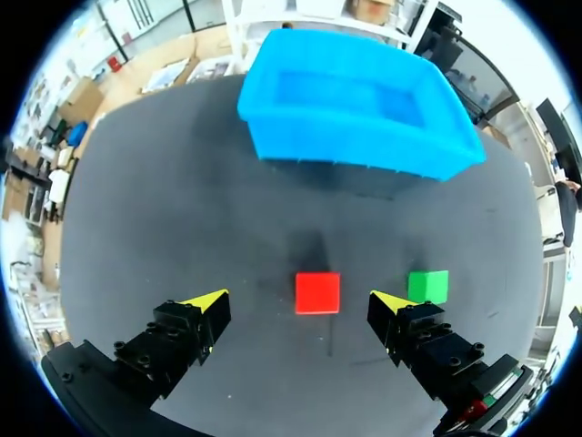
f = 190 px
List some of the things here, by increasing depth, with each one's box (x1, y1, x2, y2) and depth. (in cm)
red cube: [296, 272, 340, 315], 12.4 cm
green cube: [407, 270, 448, 305], 13.3 cm
blue plastic bin: [237, 29, 486, 180], 19.5 cm

